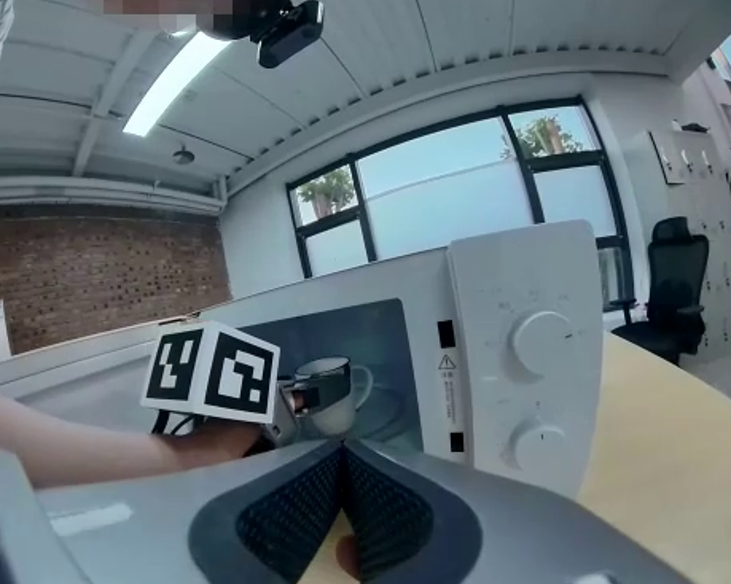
The range from the camera to the cup @ x=333, y=419 is 0.28m.
The depth of the surface at x=449, y=236 is 2.40m.
The depth of the surface at x=539, y=139 is 1.98m.
The segment joining the cup @ x=333, y=419 and the surface at x=449, y=236 has a length of 2.41m.
